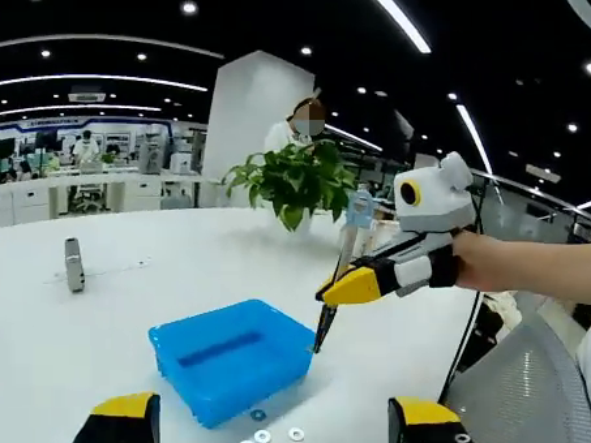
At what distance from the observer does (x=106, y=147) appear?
4354 mm

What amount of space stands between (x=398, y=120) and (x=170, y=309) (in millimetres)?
1867

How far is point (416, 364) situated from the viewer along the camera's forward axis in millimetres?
343

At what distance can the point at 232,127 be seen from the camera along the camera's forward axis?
3.051 meters

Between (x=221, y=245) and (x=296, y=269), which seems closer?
(x=296, y=269)

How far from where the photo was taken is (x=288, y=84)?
119.31 inches

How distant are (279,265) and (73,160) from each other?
17.639 feet

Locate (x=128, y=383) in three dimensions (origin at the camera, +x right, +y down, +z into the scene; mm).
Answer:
(-180, 168, 216)

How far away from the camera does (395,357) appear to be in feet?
1.169

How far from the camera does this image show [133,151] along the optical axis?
4.698 metres

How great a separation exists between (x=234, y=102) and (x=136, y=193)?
1574 mm

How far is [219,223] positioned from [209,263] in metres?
0.409

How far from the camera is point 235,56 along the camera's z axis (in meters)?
3.237

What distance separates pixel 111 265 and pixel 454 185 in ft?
1.998

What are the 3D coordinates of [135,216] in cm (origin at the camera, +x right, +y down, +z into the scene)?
(-58.6, -3.5, 89.2)

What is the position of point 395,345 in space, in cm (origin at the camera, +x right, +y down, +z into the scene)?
(16.5, 19.4, 38.8)

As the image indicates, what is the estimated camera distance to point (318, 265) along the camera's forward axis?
0.707 metres

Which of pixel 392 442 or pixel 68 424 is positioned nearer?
pixel 392 442

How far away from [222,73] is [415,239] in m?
3.769

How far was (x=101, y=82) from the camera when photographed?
11.987 ft

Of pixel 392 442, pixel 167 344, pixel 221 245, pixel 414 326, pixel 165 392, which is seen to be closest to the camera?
pixel 392 442

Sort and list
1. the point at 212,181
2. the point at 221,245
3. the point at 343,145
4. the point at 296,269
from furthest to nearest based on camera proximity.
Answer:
the point at 343,145 > the point at 212,181 > the point at 221,245 > the point at 296,269
